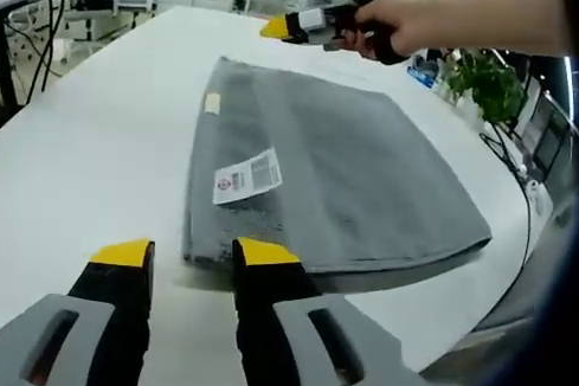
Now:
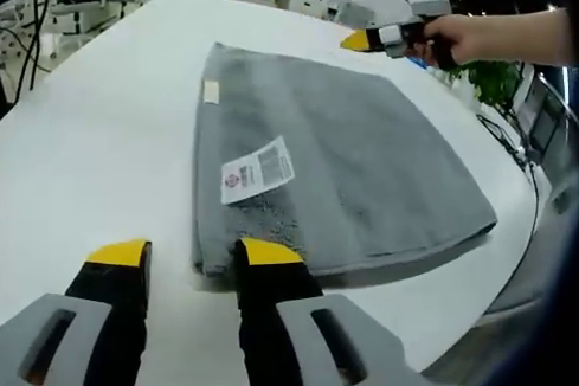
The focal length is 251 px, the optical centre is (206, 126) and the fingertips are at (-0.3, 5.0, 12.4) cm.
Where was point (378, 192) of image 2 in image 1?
[367, 202]
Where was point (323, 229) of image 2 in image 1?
[309, 233]
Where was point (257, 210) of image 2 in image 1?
[245, 211]
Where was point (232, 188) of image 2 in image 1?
[224, 191]
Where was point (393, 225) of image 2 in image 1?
[380, 234]
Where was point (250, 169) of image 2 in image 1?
[241, 175]
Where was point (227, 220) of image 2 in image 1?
[218, 220]
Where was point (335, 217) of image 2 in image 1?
[322, 222]
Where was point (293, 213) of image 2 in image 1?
[279, 217]
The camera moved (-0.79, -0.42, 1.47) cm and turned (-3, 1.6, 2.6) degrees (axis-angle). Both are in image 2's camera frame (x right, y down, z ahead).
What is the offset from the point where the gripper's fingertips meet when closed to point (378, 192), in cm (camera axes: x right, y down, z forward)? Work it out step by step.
Match in image 1: (367, 202)
Lens distortion: too large to triangulate
Estimated depth: about 16.9 cm
Right of the camera: about 14.4 cm
Down from the camera: about 5.5 cm
From the fingertips = (right, down, depth) - fingertips = (14.4, 5.5, 16.9) - (-0.3, 5.0, 12.4) = (14.7, 0.5, 4.5) cm
Between the fingers? no
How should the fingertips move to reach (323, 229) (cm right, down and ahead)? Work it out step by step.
Match in image 1: (309, 233)
Lens distortion: too large to triangulate
Estimated depth: about 13.3 cm
Right of the camera: about 7.2 cm
Down from the camera: about 6.3 cm
From the fingertips = (right, down, depth) - fingertips = (7.2, 6.3, 13.3) - (-0.3, 5.0, 12.4) = (7.5, 1.3, 0.9) cm
Between the fingers? no
